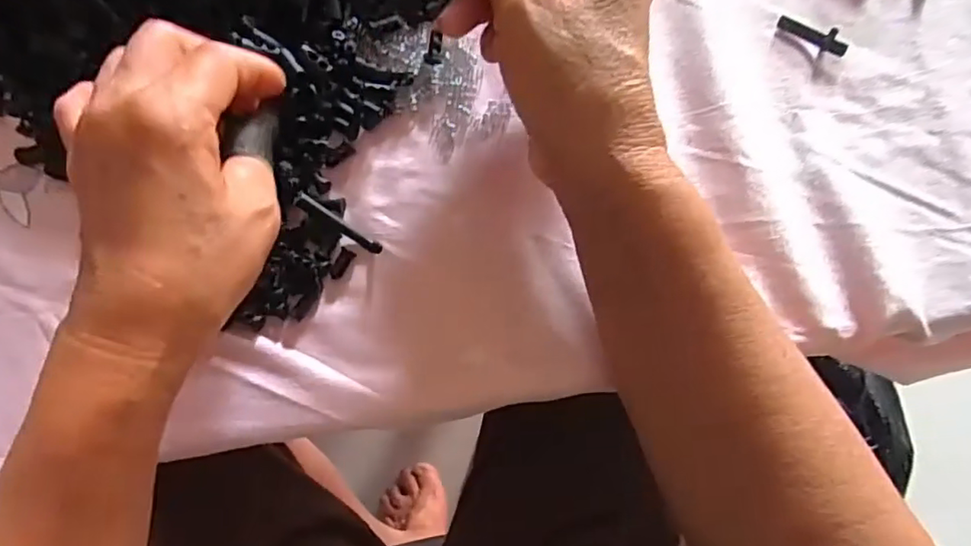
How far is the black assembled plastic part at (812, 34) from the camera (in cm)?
29.7
